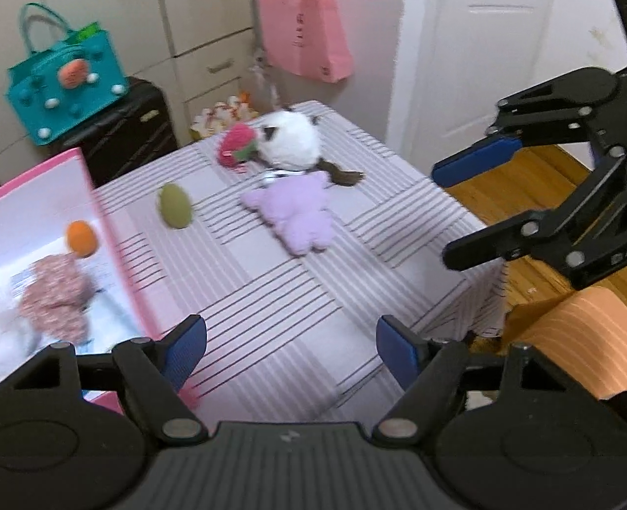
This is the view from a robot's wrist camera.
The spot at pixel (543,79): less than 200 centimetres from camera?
Yes.
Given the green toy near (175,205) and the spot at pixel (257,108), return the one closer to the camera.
The green toy near (175,205).
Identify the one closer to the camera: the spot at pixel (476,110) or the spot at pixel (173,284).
The spot at pixel (173,284).
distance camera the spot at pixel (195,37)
~101.5 centimetres.
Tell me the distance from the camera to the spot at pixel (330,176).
~44.2 centimetres.
